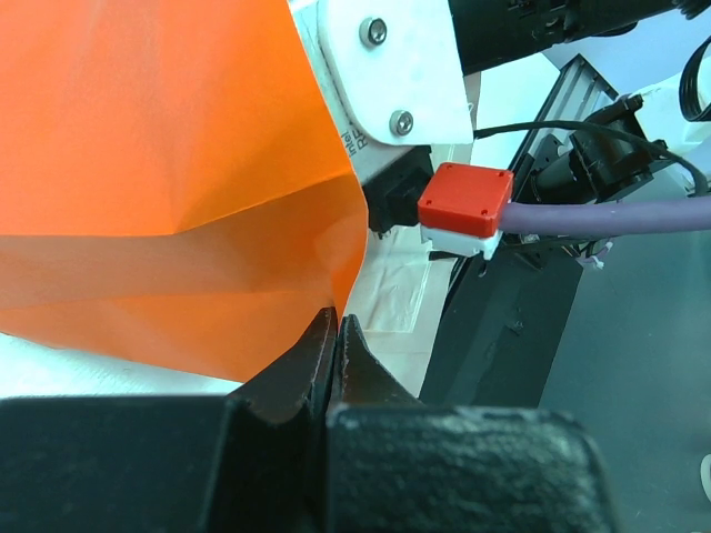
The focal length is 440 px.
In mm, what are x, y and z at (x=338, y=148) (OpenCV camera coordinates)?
(-3, -28, 97)

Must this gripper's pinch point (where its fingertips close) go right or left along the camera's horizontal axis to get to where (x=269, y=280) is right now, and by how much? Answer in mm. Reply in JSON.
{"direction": "left", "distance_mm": 22}

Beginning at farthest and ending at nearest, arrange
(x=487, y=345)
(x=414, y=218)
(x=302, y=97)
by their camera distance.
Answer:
(x=487, y=345)
(x=414, y=218)
(x=302, y=97)

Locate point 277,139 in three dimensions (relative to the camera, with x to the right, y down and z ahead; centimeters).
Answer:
(-1.7, -3.0, 10.0)

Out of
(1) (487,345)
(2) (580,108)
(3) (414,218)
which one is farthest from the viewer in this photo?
(2) (580,108)

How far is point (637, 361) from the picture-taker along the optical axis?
0.518 m

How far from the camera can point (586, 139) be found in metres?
0.434

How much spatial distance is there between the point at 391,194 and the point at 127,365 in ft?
0.833

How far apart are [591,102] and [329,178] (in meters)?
0.719

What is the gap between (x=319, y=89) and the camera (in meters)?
0.091

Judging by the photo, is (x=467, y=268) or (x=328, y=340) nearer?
(x=328, y=340)

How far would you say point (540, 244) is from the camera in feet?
1.634

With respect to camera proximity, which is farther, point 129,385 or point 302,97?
point 129,385

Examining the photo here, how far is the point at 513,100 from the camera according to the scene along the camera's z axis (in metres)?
0.581

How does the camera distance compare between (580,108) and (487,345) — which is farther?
(580,108)

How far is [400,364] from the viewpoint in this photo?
1.231ft

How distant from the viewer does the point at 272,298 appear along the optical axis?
152 mm

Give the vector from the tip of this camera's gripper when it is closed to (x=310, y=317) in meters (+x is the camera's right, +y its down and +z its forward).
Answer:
(-0.010, -0.001, 0.004)

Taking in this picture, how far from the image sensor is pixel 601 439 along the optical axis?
0.454 meters

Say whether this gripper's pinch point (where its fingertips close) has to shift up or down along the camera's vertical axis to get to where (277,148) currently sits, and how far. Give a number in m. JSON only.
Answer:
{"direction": "up", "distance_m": 0.046}

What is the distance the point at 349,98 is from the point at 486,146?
18.74 inches

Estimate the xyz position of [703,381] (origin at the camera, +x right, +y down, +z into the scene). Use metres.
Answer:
(0.456, 0.143, 0.561)

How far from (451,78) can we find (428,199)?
0.030 m

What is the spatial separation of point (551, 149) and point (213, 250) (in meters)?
0.539

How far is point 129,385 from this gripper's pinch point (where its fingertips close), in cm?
20.9

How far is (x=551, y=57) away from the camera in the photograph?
2.273 feet

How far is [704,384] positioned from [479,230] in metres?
0.644
